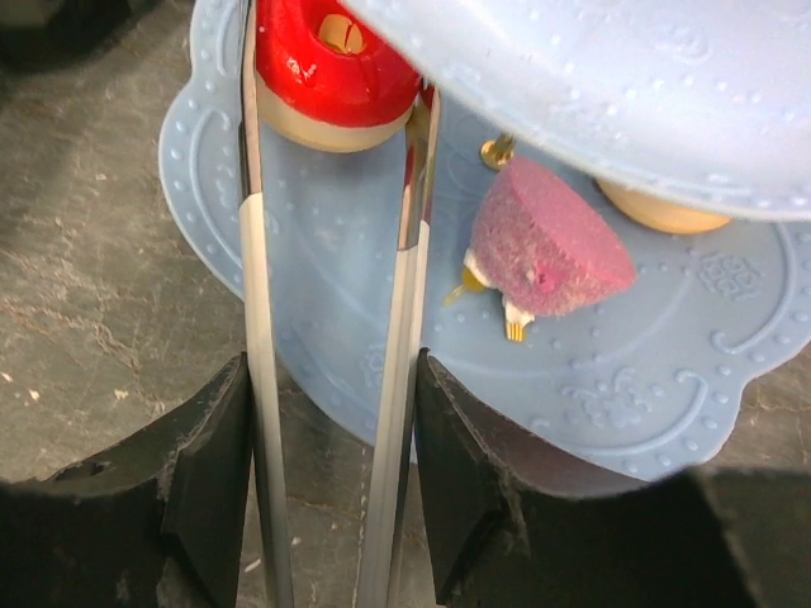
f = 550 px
1. For a viewer looking at a mirror reflection of this photo, which item sits on the left-hand side, the pink cake wedge or the red doughnut?
the pink cake wedge
2. Tap the red doughnut on its side nearest the pink cake wedge. Does it scoot right or left as the camera sees it?
left
